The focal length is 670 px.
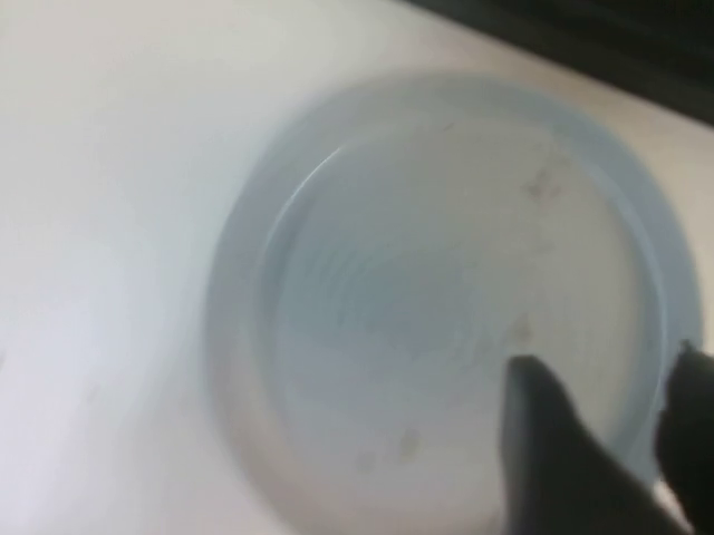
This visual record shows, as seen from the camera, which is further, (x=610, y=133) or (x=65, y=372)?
(x=65, y=372)

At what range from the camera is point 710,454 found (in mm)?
95

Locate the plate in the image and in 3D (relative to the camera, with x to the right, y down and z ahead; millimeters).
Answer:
[446,302], at (37, 10, 251)

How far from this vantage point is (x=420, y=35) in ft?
0.903

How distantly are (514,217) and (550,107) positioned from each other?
0.042 m

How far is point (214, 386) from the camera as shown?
295mm

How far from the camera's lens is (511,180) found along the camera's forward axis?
0.249 metres

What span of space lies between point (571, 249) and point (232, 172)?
0.155 metres

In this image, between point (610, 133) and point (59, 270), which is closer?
point (610, 133)

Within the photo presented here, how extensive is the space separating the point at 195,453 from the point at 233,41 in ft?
0.636

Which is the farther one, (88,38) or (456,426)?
(88,38)

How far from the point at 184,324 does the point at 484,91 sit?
0.544ft

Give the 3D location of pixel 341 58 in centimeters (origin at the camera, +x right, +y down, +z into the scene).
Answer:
(-0.3, -9.4, 29.3)

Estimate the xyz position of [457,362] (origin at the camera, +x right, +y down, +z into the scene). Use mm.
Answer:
(40, 32, 247)

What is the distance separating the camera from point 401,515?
24.9 cm

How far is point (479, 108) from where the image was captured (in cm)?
25.9

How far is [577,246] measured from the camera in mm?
236

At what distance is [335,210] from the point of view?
0.915ft
